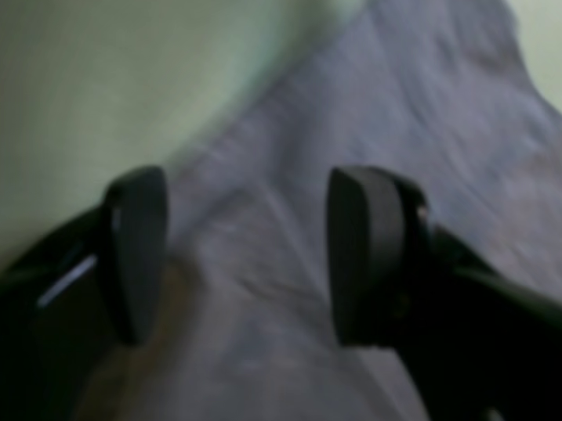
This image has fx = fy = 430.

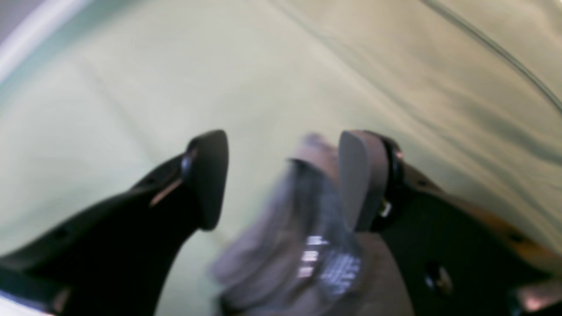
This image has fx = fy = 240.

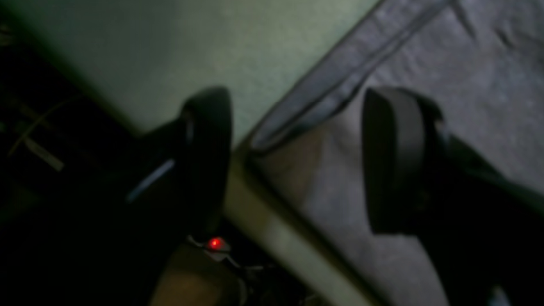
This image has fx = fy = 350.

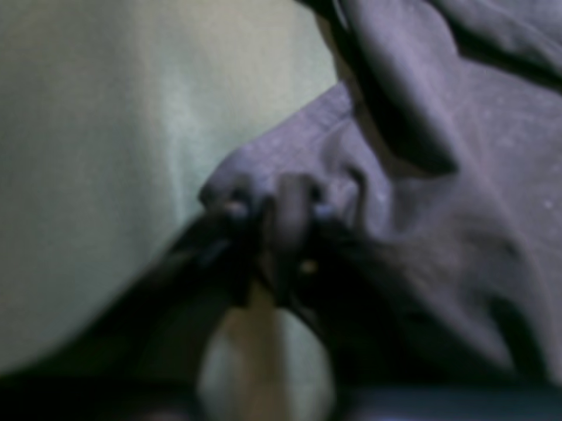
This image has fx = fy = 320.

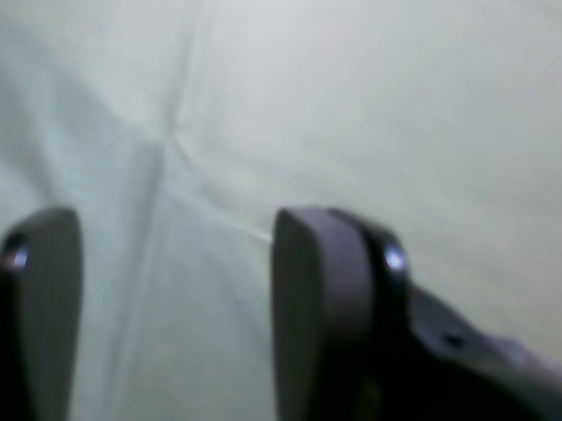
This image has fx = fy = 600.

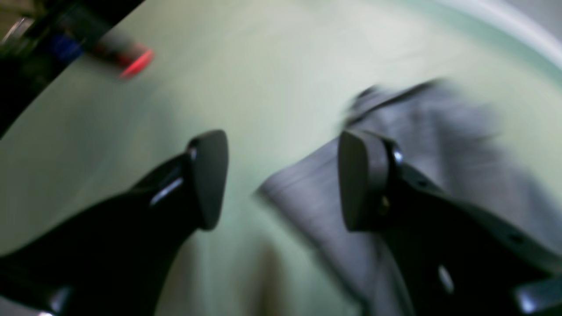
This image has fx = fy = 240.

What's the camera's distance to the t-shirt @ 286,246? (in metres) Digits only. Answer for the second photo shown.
0.222
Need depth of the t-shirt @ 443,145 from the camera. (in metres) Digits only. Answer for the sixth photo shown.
0.249
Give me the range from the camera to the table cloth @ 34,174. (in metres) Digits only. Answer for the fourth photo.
0.126
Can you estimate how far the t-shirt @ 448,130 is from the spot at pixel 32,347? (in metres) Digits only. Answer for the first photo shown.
0.216
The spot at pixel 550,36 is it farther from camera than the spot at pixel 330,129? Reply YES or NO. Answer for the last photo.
YES
